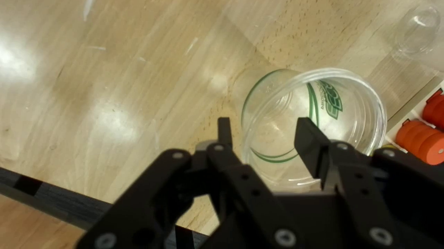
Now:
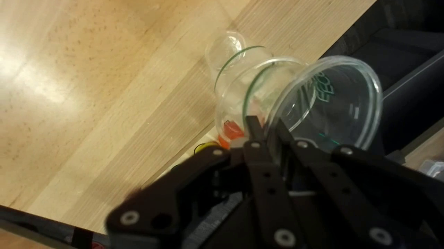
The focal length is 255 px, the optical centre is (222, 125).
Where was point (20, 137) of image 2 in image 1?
hidden
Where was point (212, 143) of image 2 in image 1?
[389, 145]
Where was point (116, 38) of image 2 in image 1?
[309, 44]
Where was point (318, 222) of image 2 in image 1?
on the gripper
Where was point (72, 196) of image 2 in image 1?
hidden
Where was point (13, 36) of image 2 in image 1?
[220, 54]
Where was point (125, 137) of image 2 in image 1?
hidden
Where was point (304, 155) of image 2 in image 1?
on the gripper
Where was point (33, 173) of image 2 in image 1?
hidden
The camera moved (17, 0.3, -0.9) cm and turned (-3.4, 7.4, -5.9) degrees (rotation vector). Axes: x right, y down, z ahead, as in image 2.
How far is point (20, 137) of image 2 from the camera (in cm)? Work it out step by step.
Same point in image 1: hidden, so can't triangulate
Depth by eye: about 28.2 cm
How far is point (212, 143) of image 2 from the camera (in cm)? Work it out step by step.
Same point in image 1: (389, 145)
Lens distortion: small
Without the rotation = (389, 145) rotated by (3.4, -7.4, 5.9) degrees = (343, 143)
Shift in x = 343 - 212 = 131 px
Pixels from centre = 343 - 222 = 121 px
Depth = (focal length * move right - pixels from centre * move ahead) / shift = (255 * 17 - 121 * (-0.9)) / 131 = (4335 - (-108.9)) / 131 = 4443.9 / 131 = 33.9 cm
